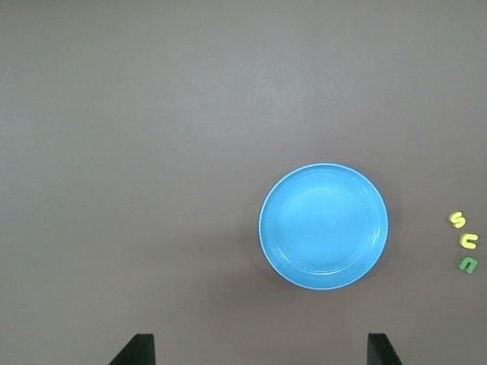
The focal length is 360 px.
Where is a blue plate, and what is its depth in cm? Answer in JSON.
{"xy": [324, 214], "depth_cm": 56.6}
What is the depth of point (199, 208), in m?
0.566
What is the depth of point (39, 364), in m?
0.597
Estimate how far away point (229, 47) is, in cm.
53.2
